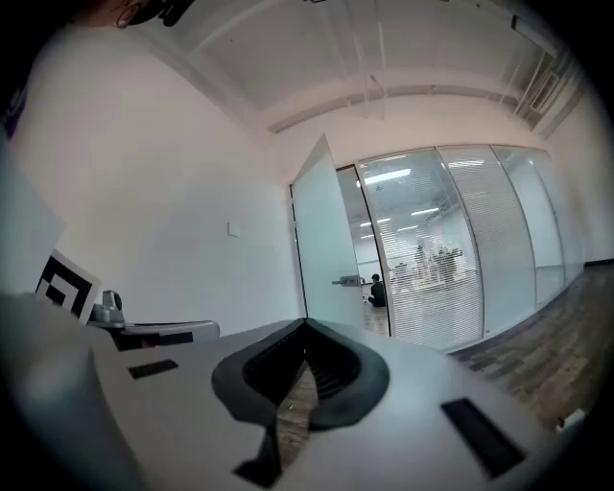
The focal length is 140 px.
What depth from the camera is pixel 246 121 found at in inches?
46.61

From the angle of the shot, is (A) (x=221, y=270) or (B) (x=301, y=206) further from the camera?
(B) (x=301, y=206)

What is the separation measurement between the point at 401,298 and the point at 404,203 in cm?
97.6

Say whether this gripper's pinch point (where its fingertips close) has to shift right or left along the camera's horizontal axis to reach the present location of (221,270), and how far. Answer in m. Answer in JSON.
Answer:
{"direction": "left", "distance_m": 0.481}

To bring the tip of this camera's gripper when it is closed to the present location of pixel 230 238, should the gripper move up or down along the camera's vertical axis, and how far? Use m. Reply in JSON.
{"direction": "up", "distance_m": 0.096}

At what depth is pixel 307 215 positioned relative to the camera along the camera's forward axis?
56.76 inches

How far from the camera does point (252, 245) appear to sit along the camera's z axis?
3.433ft

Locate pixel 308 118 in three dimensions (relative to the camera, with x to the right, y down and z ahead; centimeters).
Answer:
(2.2, -201.1, 186.5)

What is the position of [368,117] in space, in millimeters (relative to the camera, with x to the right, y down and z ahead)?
(873, -1807, 1560)

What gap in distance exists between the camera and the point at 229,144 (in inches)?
37.11

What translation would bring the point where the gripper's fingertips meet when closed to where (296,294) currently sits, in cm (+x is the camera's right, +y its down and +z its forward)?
(-10.5, 49.5, 143.2)

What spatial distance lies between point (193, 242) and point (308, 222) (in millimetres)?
1018

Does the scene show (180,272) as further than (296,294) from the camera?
No

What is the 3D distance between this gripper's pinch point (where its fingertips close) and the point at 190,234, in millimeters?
772

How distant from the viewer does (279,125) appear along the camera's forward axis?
1839 millimetres

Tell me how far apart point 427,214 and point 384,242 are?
569 millimetres

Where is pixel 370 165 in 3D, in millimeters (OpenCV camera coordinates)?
(750, -939, 1499)

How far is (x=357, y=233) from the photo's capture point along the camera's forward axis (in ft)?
4.83

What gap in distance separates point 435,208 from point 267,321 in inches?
75.82

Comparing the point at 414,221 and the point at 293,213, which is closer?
the point at 414,221

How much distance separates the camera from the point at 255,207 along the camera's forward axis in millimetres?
1163

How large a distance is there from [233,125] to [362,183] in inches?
56.32

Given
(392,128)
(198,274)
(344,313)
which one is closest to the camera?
(198,274)

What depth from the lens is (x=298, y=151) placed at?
183.7cm

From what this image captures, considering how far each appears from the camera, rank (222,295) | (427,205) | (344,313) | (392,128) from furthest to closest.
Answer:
(392,128), (427,205), (344,313), (222,295)

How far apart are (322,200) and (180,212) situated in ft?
3.22

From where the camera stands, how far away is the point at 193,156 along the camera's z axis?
0.64 meters
